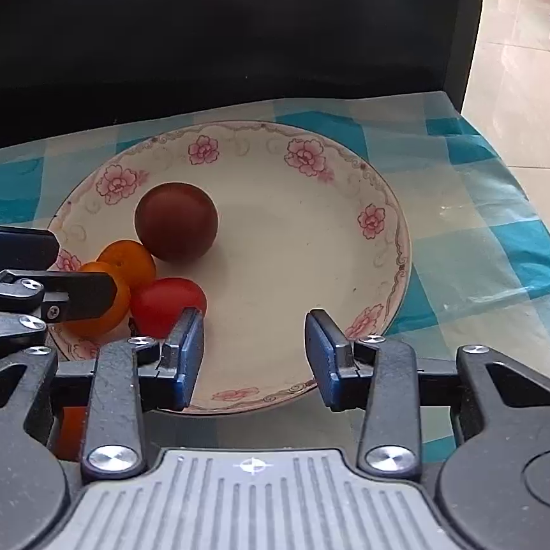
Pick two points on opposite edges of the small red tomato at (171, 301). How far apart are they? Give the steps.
True span ≈ 3.3 cm
Endpoints: (134, 324), (198, 285)
Span in the image = √((198 - 134)² + (324 - 285)²) = 75 px
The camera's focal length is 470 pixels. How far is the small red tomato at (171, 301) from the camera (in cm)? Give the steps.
Distance from the camera = focal length × true span / span in the image = 470 × 3.3 / 75 = 20.7 cm
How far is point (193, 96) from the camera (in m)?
0.333
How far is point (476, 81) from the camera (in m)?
1.036
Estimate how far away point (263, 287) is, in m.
0.229
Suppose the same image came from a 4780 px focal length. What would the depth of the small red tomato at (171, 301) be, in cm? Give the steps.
Distance from the camera = focal length × true span / span in the image = 4780 × 3.3 / 75 = 210.3 cm
